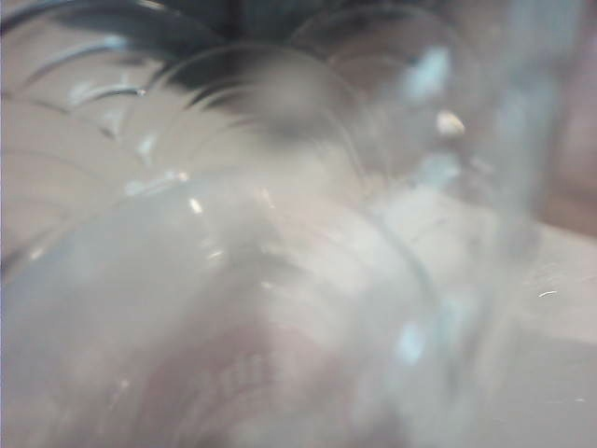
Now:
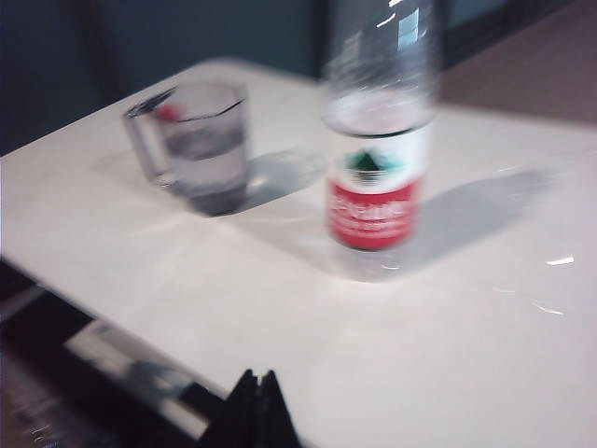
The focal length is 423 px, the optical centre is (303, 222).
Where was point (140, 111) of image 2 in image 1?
out of view
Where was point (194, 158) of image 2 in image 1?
out of view
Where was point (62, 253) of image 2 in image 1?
out of view
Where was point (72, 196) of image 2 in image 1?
out of view
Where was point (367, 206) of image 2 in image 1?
out of view
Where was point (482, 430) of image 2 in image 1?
out of view
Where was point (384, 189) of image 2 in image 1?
out of view
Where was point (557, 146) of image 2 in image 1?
[550, 278]
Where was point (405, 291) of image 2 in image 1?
out of view
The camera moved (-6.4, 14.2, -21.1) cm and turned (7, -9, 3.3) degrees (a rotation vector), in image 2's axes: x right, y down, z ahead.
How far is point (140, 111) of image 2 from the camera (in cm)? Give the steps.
Match in image 1: out of view, so can't triangulate
Depth ≈ 36.5 cm
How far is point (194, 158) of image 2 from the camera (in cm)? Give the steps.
Match in image 1: out of view, so can't triangulate
Depth ≈ 35.6 cm
